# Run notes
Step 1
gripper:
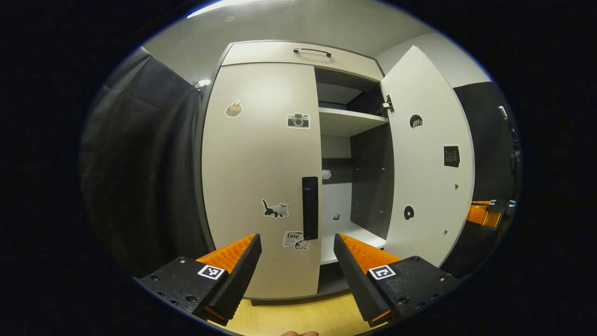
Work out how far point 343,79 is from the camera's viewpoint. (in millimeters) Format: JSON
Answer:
{"value_mm": 333}
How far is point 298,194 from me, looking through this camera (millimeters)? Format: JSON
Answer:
{"value_mm": 282}
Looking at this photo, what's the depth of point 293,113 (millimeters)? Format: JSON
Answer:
{"value_mm": 278}
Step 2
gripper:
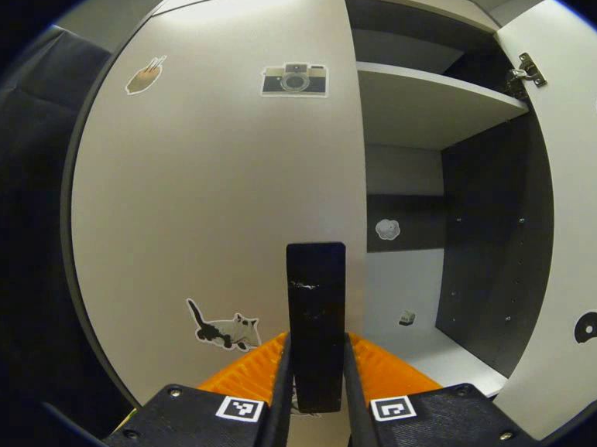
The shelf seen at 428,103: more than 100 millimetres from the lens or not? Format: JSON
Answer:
{"value": true}
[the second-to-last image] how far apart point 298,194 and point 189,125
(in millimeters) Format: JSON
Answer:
{"value_mm": 760}
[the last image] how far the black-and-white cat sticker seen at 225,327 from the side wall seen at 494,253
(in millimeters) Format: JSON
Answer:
{"value_mm": 330}
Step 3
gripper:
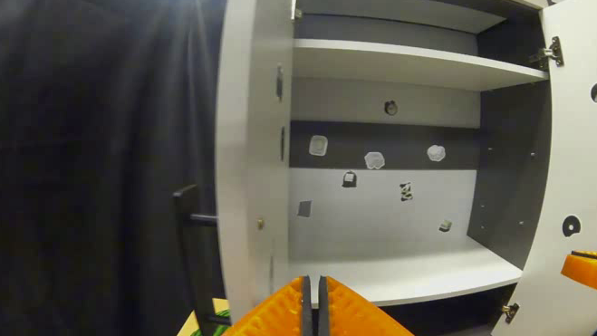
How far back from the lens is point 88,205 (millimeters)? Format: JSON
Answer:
{"value_mm": 557}
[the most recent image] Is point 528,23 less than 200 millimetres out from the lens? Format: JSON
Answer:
{"value": false}
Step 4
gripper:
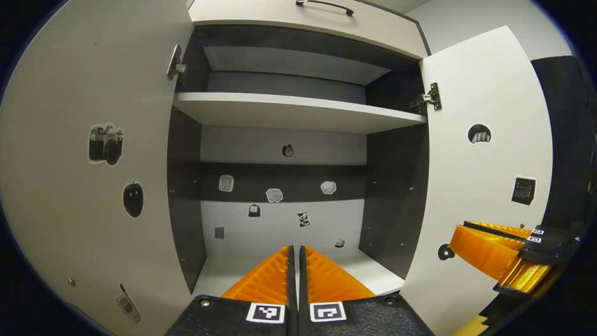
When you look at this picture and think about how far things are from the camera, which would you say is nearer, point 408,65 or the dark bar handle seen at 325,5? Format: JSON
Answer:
{"value": "dark bar handle seen at 325,5"}
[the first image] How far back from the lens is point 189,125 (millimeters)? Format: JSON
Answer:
{"value_mm": 626}
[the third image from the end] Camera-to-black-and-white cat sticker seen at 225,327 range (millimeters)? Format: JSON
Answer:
{"value_mm": 148}
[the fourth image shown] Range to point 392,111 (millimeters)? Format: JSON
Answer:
{"value_mm": 295}
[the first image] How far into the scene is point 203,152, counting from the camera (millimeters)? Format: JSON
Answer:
{"value_mm": 244}
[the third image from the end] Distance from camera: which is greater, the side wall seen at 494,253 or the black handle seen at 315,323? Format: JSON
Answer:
{"value": "side wall"}
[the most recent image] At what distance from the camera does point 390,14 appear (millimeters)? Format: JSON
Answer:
{"value_mm": 274}
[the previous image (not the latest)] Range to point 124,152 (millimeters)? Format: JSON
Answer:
{"value_mm": 642}
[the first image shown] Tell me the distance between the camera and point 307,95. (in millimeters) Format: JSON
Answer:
{"value_mm": 282}
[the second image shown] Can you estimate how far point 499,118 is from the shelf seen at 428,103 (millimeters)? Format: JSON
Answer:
{"value_mm": 106}
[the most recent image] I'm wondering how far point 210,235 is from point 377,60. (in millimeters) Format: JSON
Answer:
{"value_mm": 592}
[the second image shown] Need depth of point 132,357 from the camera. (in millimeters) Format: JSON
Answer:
{"value_mm": 150}
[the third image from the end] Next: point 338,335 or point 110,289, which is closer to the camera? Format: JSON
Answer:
{"value": "point 338,335"}
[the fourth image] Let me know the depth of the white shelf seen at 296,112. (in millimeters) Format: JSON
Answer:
{"value_mm": 310}
